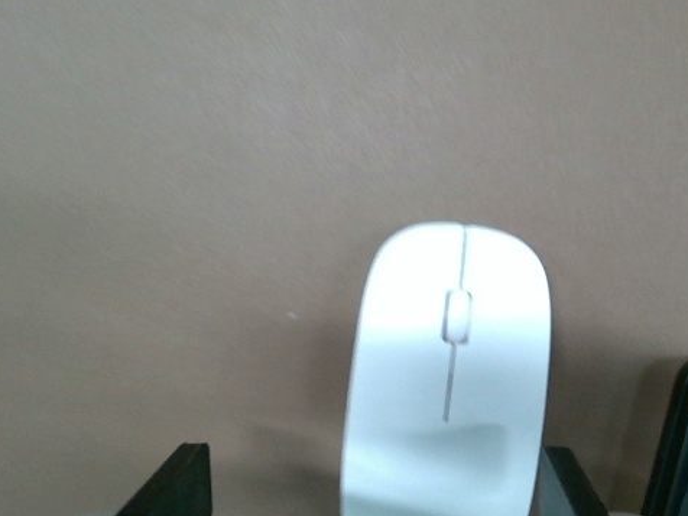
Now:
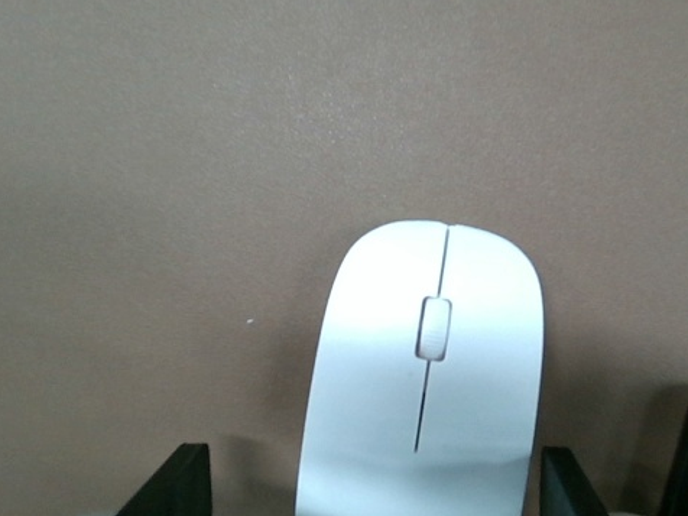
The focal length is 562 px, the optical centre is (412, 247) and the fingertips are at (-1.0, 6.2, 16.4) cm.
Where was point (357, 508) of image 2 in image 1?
[392, 481]
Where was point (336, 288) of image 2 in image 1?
[370, 284]
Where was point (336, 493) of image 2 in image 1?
[375, 468]
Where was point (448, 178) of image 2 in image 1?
[463, 184]
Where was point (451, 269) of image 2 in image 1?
[470, 265]
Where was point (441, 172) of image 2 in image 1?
[456, 179]
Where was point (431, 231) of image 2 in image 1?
[451, 232]
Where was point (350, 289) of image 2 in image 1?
[384, 285]
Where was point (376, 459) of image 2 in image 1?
[410, 432]
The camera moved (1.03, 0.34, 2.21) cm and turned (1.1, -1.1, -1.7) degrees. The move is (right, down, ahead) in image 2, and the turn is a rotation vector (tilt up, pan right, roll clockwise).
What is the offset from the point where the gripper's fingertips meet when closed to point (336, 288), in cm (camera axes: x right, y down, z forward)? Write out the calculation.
Match in image 1: (370, 284)
Lens distortion: small
Corrected for the turn = (370, 284) rotated by (-1.1, 1.1, 1.7) degrees = (380, 294)
Shift in x = 380 - 336 = 44 px
Pixels from centre = 380 - 412 = -32 px
Depth = (focal length * move right - pixels from centre * move ahead) / shift = (562 * 1.03 - (-32) * 2.21) / 44 = (578.86 - (-70.72)) / 44 = 649.58 / 44 = 14.8 cm
Right of the camera = (x - centre x) * depth / focal length = (336 - 412) * 14.8 / 562 = -2.0 cm
Down from the camera = (y - centre y) * depth / focal length = (288 - 247) * 14.8 / 562 = 1.1 cm
From the fingertips = (right, down, depth) - fingertips = (-2.0, 1.1, 14.8) - (-1.0, 6.2, 16.4) = (-1.0, -5.1, -1.6) cm
Between the fingers? no
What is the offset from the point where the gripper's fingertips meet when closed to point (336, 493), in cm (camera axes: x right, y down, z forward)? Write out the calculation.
Match in image 1: (375, 468)
Lens distortion: small
Corrected for the turn = (375, 468) rotated by (-1.1, 1.1, 1.7) degrees = (379, 479)
Shift in x = 379 - 336 = 43 px
Pixels from centre = 379 - 412 = -33 px
Depth = (focal length * move right - pixels from centre * move ahead) / shift = (562 * 1.03 - (-33) * 2.21) / 43 = (578.86 - (-72.93)) / 43 = 651.79 / 43 = 15.2 cm
Right of the camera = (x - centre x) * depth / focal length = (336 - 412) * 15.2 / 562 = -2.1 cm
Down from the camera = (y - centre y) * depth / focal length = (493 - 247) * 15.2 / 562 = 6.7 cm
From the fingertips = (right, down, depth) - fingertips = (-2.1, 6.7, 15.2) - (-1.0, 6.2, 16.4) = (-1.1, 0.5, -1.2) cm
Between the fingers? yes
